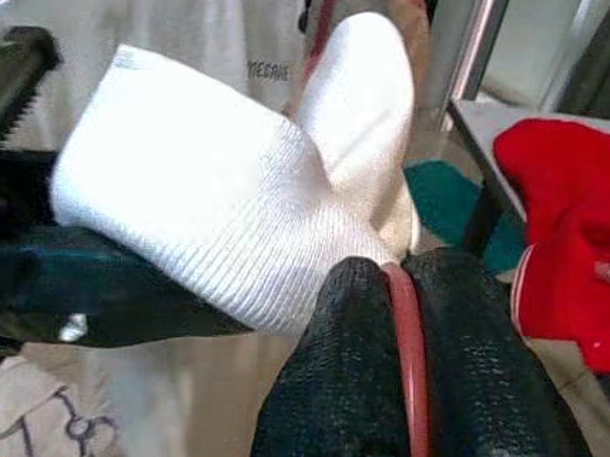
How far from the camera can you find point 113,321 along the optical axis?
12.6cm

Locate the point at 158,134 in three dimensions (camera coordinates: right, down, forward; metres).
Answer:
(-0.027, -0.018, 0.110)

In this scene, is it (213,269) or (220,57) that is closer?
(213,269)

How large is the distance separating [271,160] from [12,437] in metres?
1.051

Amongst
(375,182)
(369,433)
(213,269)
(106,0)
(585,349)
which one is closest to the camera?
(369,433)

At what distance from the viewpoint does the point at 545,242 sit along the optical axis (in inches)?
16.88

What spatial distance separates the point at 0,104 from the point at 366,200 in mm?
105

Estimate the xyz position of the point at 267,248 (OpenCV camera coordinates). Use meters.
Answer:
(-0.007, 0.004, 0.108)

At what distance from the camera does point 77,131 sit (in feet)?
0.371

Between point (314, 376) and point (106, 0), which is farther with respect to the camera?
point (106, 0)

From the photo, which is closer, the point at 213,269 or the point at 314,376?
the point at 314,376

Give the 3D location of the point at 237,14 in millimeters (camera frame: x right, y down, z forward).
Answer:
(-72, -232, 619)

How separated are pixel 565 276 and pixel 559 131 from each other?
0.736 ft

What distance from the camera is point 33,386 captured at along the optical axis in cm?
103.4

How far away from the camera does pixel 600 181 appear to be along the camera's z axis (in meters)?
0.497

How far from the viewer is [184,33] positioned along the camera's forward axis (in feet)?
1.977

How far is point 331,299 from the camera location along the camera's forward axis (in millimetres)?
79

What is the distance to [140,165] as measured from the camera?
10.8cm

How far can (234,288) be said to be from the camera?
105 mm

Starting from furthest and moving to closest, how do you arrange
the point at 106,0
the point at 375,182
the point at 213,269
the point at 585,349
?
1. the point at 106,0
2. the point at 585,349
3. the point at 375,182
4. the point at 213,269

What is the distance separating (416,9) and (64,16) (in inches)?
15.91

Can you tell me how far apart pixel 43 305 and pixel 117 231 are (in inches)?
1.36

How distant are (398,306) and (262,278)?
34mm
